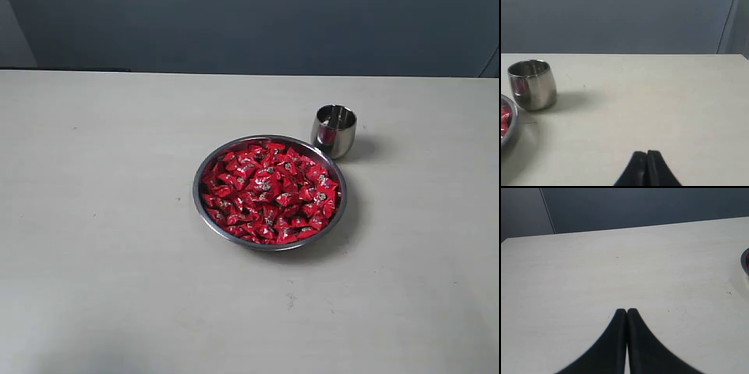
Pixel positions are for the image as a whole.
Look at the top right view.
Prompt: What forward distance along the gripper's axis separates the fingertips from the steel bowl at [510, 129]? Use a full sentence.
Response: The forward offset of the steel bowl at [510, 129] from the gripper's fingertips along the gripper's pointing direction is 19.9 cm.

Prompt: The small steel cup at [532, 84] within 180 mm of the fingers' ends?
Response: no

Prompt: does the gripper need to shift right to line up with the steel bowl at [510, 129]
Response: no

